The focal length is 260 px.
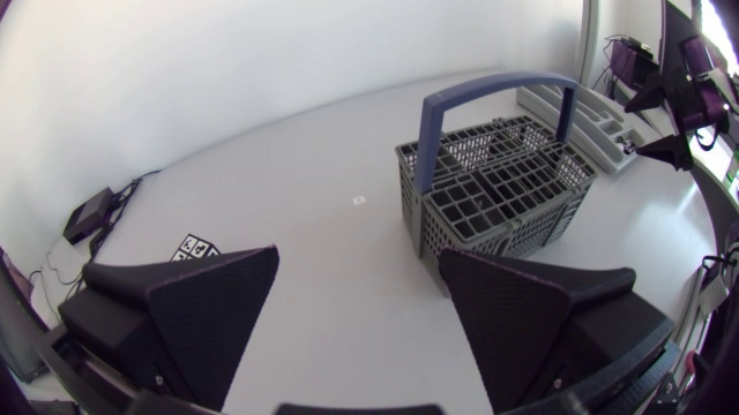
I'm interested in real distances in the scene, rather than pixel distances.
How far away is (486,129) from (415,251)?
186 mm

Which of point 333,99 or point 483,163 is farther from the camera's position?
point 333,99

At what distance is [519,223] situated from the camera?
0.198 meters

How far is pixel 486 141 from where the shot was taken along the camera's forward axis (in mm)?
289

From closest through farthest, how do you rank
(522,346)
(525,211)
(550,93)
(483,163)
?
(522,346), (525,211), (483,163), (550,93)

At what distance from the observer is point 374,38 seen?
624 mm

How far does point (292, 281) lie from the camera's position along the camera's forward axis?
1.052 feet

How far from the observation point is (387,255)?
0.332m

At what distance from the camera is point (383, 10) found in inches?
22.81

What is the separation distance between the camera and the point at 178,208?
0.470 m

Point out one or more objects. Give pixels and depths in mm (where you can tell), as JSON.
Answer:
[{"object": "basket", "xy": [497, 190], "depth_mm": 224}, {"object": "marker tag", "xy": [198, 247], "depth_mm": 305}, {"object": "cable", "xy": [102, 234]}, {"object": "tray", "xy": [583, 106]}]

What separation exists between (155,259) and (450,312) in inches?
19.64

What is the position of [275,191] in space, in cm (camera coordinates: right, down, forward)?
(-15.0, 0.7, 45.8)

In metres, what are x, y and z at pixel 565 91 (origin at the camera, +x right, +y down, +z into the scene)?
(0.242, -0.113, 0.220)

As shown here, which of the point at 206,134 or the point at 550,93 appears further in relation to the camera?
the point at 206,134

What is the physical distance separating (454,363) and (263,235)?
319mm

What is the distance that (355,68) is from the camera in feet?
2.180

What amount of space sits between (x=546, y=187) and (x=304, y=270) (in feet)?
1.012
